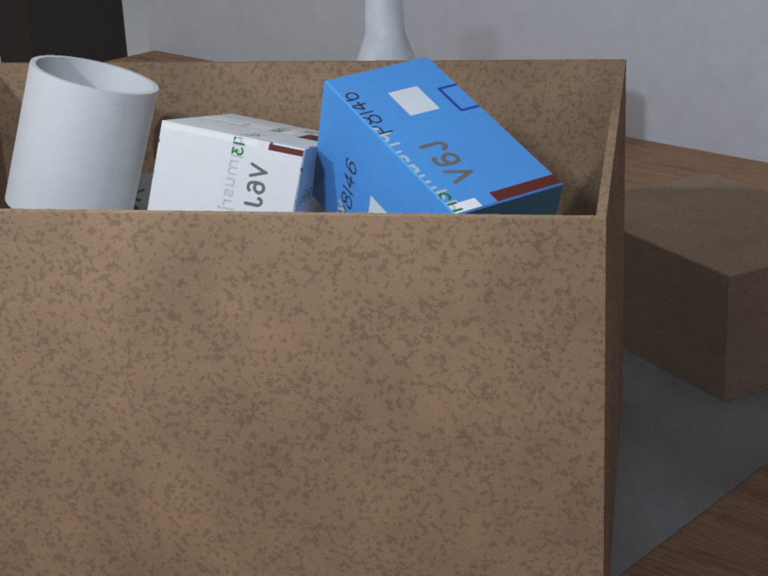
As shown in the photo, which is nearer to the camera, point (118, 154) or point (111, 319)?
point (111, 319)

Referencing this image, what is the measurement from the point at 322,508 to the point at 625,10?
0.95 m

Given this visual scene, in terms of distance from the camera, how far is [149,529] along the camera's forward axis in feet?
2.37

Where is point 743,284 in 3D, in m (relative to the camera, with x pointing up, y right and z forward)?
(0.002, 0.222, 0.951)

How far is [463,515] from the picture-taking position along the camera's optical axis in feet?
2.27

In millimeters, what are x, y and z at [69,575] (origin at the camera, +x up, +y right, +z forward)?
(-138, -151, 741)

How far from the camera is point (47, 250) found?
681mm

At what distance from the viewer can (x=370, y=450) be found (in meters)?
0.69

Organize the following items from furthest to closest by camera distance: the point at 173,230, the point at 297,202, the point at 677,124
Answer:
the point at 677,124
the point at 297,202
the point at 173,230

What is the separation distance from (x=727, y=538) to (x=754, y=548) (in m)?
0.02

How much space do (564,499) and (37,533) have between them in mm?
252

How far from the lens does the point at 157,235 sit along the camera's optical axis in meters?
0.67

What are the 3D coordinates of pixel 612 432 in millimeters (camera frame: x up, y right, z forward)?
(-73, 116, 783)

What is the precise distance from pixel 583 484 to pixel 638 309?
375mm

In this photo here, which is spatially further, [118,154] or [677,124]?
[677,124]

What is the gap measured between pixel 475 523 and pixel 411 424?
5.5 cm

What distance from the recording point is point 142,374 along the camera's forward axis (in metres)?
0.69

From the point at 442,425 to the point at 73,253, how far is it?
0.18 m

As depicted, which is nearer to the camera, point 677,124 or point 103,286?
point 103,286

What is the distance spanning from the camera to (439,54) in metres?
1.72

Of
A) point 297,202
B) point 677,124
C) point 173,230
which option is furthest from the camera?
point 677,124

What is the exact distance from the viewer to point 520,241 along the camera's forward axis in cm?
64.1

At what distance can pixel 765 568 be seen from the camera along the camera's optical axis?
0.79 metres
